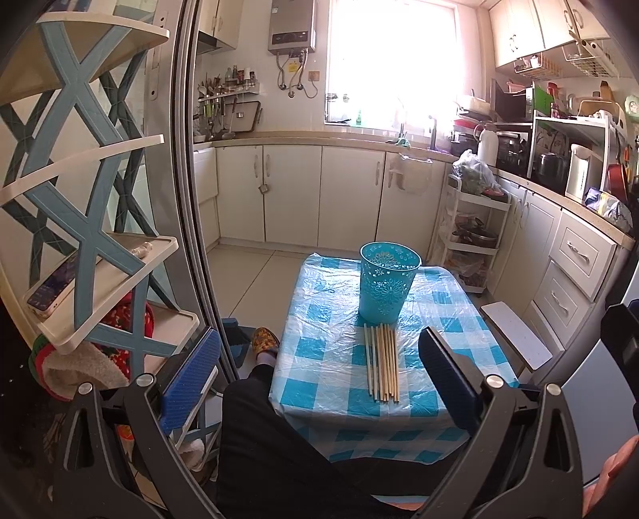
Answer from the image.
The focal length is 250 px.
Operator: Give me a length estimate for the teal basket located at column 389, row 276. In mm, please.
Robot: Approx. 190 mm
